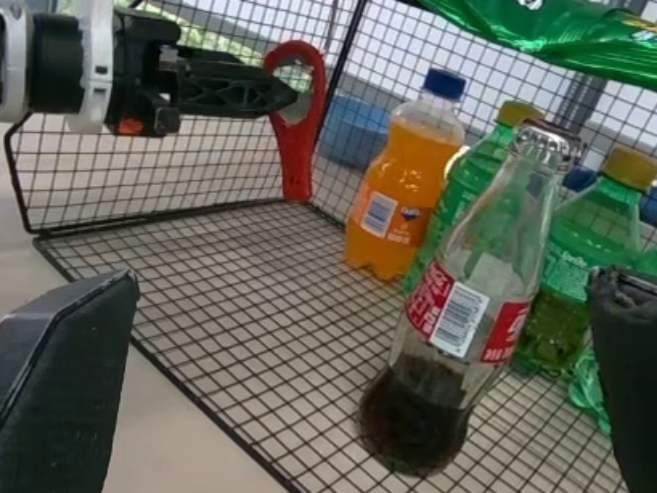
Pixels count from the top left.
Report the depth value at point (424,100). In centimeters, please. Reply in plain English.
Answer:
Measured from the camera, point (424,100) is 45.3 centimetres away.
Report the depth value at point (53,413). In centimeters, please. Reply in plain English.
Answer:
Measured from the camera, point (53,413) is 6.9 centimetres away.
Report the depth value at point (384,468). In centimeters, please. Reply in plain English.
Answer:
Measured from the camera, point (384,468) is 31.2 centimetres away.
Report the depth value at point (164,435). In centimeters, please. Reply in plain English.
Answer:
Measured from the camera, point (164,435) is 28.2 centimetres away.
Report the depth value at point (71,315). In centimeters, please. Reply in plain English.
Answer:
Measured from the camera, point (71,315) is 7.8 centimetres away.
